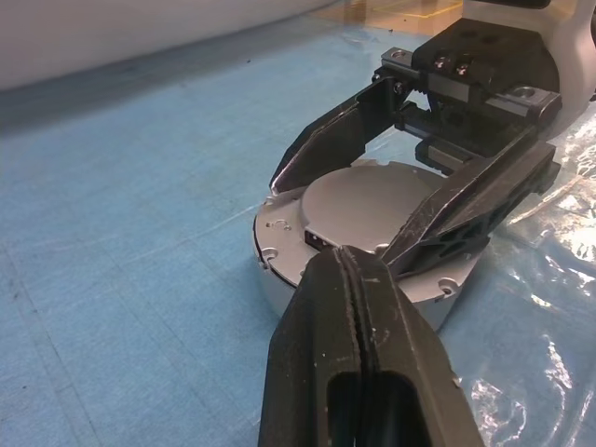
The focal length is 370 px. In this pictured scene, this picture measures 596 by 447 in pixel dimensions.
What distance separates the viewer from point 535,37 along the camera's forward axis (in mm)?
139

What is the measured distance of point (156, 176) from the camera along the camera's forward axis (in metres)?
0.262

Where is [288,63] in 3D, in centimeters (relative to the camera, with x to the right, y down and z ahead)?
(-1.1, -20.2, 45.3)

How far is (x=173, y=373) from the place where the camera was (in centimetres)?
14.3

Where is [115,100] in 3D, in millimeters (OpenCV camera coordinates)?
(-196, -136, 392)

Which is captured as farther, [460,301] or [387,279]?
[460,301]

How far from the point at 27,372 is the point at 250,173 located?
0.164 metres

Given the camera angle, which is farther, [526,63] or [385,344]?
[526,63]

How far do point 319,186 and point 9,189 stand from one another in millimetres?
243

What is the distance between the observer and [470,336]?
148 mm

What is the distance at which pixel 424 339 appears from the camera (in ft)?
0.212

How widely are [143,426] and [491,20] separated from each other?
208mm

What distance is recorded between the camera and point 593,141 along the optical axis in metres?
0.264

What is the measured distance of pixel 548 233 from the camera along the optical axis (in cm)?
19.3

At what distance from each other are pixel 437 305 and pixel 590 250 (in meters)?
0.118

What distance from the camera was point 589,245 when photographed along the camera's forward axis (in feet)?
0.605

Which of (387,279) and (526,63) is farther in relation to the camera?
(526,63)

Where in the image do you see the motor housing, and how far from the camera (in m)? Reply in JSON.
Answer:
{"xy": [279, 233], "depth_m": 0.146}
